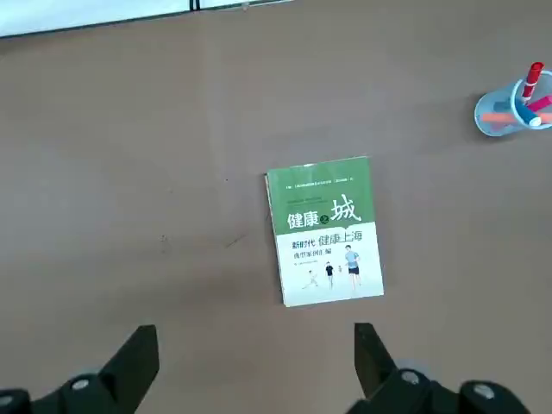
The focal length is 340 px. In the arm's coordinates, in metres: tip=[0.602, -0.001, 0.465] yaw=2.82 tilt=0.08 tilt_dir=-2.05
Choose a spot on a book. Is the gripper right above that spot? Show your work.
Book: pixel (321, 202)
Where the gripper would land: (270, 229)
Offset right in the picture ≈ 0.088 m
Offset up in the picture ≈ 0.050 m
Picture right, in the arm's axes = (cos(yaw), sin(yaw)) = (cos(2.82), sin(2.82)) = (-0.949, 0.316)
Picture up, in the arm's axes = (-sin(yaw), cos(yaw)) = (-0.316, -0.949)
Move = offset right × picture right + offset up × picture up = 0.088 × (-0.949, 0.316) + 0.050 × (-0.316, -0.949) = (-0.099, -0.020) m
Target = tip + move = (0.602, -0.001) + (-0.099, -0.020) = (0.503, -0.021) m
Length of the move = √((-0.099)² + (-0.020)²) = 0.101 m
Lined up (within 0.02 m)? 0.101 ≥ 0.02, so no
